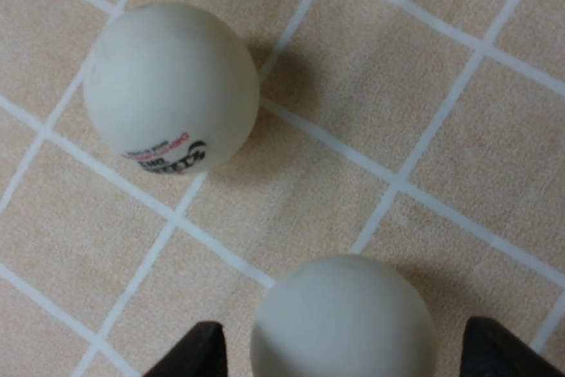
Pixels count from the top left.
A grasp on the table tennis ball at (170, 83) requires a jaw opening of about 3.9 centimetres.
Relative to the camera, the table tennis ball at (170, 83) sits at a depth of 12.4 centimetres.
